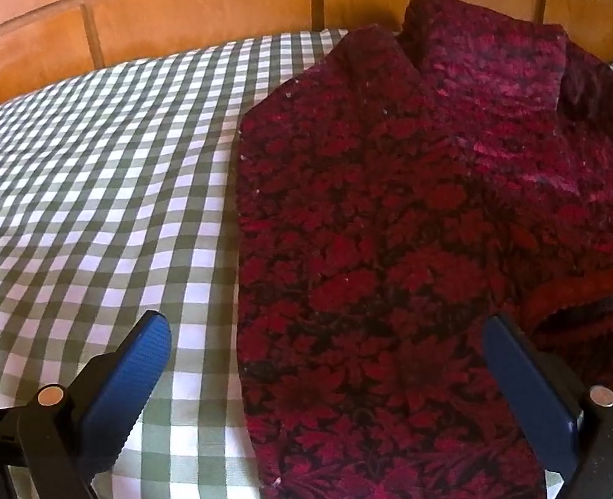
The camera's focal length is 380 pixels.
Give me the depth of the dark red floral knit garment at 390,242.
0.172m
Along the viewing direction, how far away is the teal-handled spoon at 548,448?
not visible
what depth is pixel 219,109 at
0.360m
